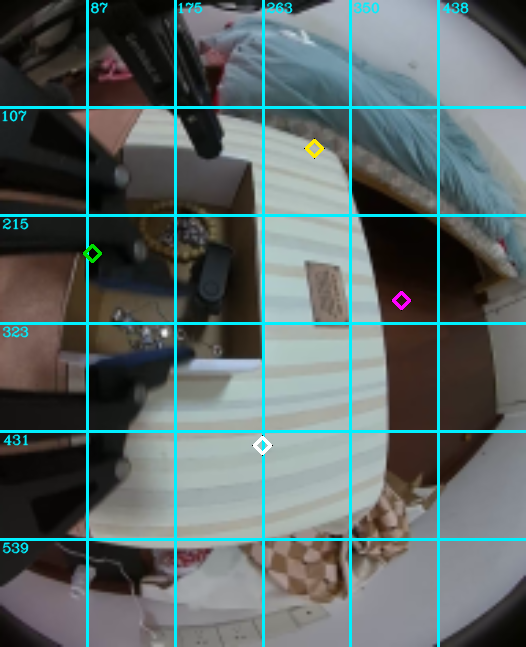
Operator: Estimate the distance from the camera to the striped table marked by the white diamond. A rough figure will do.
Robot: 20cm
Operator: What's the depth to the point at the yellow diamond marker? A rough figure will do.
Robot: 35cm
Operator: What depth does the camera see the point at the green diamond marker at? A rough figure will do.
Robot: 6cm
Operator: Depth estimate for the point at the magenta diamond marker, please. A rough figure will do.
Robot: 97cm
